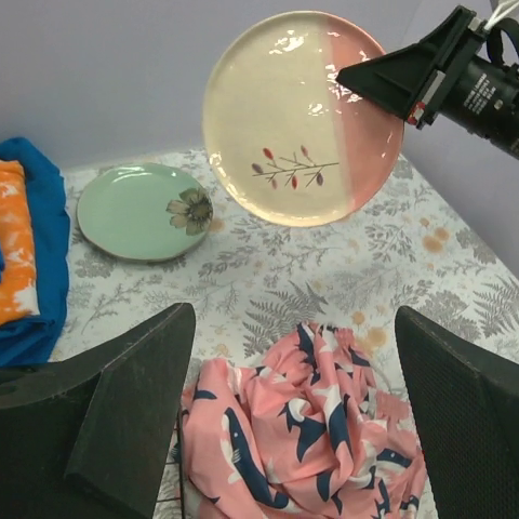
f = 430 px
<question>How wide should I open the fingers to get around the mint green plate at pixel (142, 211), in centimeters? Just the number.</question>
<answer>19.7</answer>
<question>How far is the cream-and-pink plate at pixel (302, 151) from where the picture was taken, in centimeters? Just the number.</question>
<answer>46.3</answer>
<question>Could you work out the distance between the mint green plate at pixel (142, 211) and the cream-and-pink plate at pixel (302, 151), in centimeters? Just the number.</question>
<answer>31.7</answer>
